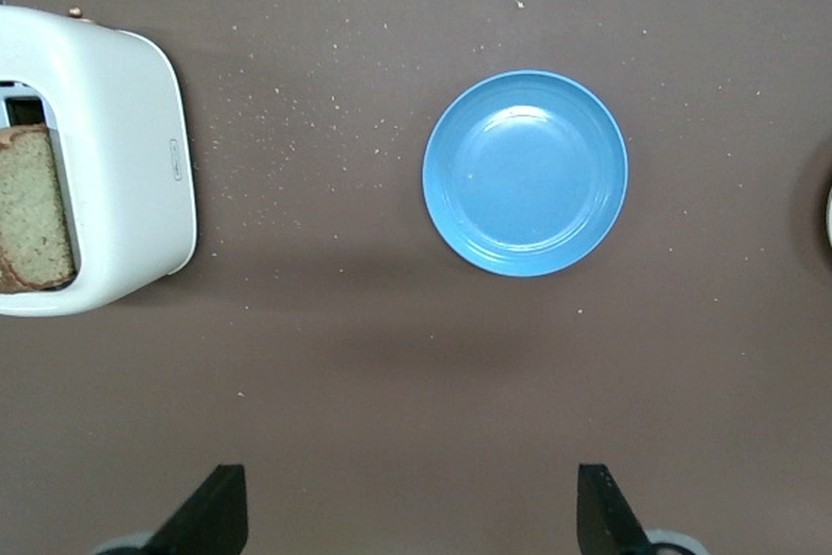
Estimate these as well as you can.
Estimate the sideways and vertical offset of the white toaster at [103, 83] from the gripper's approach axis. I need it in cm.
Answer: left: 24.5 cm; up: 17.2 cm
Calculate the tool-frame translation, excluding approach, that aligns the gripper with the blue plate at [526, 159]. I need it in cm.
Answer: right: 8.5 cm; up: 13.0 cm
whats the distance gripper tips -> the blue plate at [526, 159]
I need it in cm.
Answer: 43.2 cm
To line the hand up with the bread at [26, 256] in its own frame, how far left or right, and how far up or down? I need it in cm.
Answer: left: 27.0 cm; up: 4.9 cm
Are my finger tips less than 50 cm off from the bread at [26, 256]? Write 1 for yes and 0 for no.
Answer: 1
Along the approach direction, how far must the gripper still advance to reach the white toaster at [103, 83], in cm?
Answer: 26.2 cm
